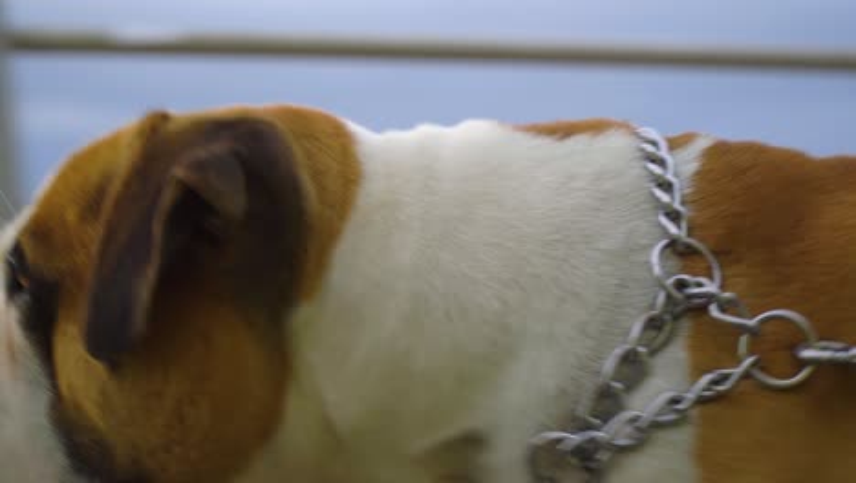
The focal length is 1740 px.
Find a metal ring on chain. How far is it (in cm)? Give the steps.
Location: (761, 372)
Edge pixels: (774, 388), (783, 310)
Size in pixels = sqrt((783 - 774)^2 + (388 - 310)^2) = 79 px
Actual size: about 3.4 cm
Distance from the camera = focal length * actual size / size in pixels = 1740 * 3.4 / 79 = 74.9 cm
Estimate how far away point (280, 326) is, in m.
0.782
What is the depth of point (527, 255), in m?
0.788
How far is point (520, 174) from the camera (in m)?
0.811
